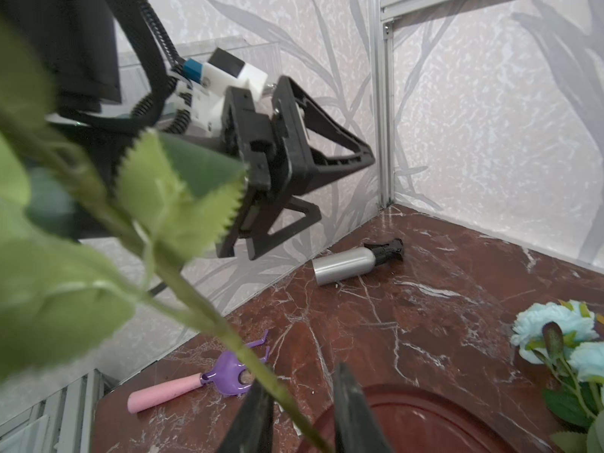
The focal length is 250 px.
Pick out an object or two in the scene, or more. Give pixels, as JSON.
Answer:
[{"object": "dark red pot", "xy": [418, 416]}]

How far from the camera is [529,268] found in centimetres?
42.2

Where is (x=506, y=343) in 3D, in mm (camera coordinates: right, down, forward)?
(270, 144, 336)

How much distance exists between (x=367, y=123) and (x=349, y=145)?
48.4 cm

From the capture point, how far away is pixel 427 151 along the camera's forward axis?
581mm

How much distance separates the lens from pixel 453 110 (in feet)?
1.64

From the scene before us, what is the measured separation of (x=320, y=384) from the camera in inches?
13.50

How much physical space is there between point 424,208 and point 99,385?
746 mm

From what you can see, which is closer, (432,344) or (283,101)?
(283,101)

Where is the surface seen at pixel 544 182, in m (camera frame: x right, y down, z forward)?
(0.410, -0.069, 0.433)

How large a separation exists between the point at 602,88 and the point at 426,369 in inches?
16.52

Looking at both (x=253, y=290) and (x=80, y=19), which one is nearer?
(x=80, y=19)

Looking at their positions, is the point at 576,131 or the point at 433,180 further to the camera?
the point at 433,180

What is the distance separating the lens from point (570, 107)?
0.37 meters

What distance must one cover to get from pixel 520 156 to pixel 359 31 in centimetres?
37.7

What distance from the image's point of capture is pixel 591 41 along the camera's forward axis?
33.5 centimetres

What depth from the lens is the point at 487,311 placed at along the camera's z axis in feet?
1.24

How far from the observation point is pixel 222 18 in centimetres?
38.7
